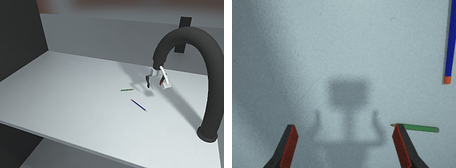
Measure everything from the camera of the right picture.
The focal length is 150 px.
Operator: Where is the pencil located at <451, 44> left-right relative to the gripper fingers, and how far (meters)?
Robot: Probably 0.114 meters to the right.
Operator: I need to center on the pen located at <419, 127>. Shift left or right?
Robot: Going by the photo, right.
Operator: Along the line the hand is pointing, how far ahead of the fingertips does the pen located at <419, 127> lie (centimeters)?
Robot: 8.4 centimeters.
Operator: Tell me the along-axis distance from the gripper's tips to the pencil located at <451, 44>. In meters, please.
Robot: 0.081 meters in the pointing direction.
